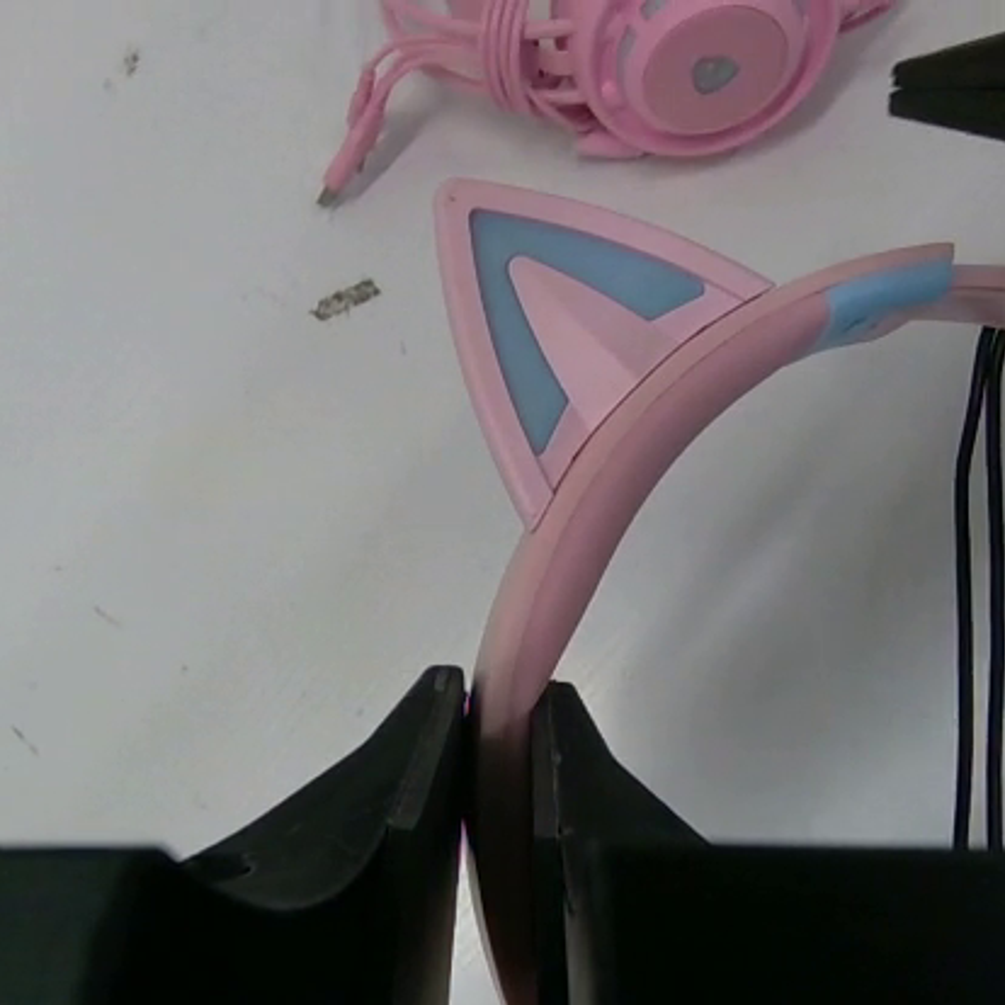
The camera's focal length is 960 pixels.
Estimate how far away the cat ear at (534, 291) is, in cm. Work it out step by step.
True size ≈ 4.0 cm
Opposite edges: (438, 196), (633, 389)
Size in pixels = √((633 - 438)² + (389 - 196)²) = 274 px
Distance from the camera = focal length × true size / size in pixels = 960 × 4.0 / 274 = 14.0 cm
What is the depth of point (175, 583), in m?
0.414
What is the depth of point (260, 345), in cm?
42.3
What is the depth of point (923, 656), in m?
0.374
